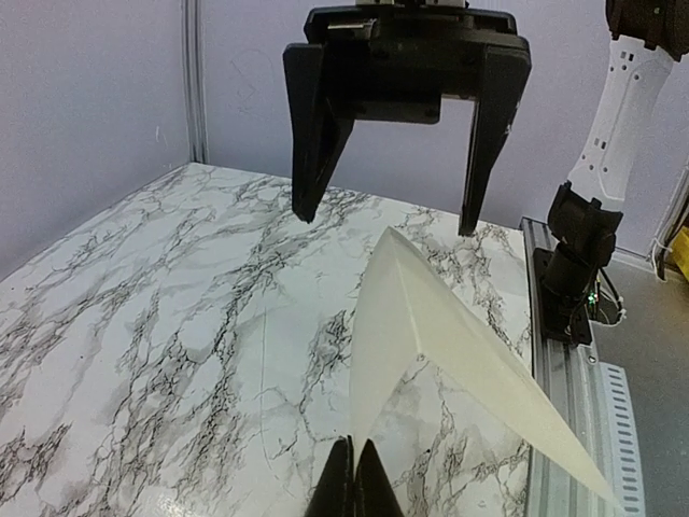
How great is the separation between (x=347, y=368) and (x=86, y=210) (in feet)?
1.838

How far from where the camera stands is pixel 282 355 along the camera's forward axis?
0.339 metres

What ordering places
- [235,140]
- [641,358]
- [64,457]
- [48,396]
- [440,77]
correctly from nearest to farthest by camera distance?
[440,77] → [64,457] → [48,396] → [641,358] → [235,140]

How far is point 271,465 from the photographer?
9.72 inches

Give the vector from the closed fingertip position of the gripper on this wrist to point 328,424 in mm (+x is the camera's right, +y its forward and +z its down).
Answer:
(-20, 189, 79)

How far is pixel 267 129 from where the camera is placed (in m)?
0.716

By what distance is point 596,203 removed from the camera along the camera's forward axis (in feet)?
1.096

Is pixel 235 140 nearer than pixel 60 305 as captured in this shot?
No

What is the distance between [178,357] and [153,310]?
82 millimetres

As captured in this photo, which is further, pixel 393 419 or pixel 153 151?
pixel 153 151

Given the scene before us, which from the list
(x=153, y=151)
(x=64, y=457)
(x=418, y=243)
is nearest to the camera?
(x=64, y=457)

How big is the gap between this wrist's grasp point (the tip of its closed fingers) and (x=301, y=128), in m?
0.126

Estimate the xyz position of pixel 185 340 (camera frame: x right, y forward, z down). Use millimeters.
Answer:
(-170, 341, 77)

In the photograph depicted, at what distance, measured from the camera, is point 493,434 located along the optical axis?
27.7 centimetres

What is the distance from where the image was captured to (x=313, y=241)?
503 millimetres

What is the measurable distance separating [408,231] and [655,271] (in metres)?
0.482

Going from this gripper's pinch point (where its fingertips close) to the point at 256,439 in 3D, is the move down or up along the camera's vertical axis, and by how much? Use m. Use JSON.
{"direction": "down", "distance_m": 0.087}

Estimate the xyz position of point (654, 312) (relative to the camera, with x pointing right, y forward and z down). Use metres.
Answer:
(0.462, 0.420, 0.072)

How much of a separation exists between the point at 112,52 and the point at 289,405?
0.656 meters

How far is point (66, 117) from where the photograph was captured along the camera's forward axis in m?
0.443

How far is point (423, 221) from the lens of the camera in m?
0.574

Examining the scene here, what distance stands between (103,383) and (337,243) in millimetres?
343

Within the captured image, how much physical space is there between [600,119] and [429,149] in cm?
33.4

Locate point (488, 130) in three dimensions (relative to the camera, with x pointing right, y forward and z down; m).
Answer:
(0.054, 0.131, -0.054)

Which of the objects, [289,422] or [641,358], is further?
[641,358]

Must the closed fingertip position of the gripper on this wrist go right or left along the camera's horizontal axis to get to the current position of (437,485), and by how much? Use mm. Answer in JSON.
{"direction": "right", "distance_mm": 66}

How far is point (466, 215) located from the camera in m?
0.140
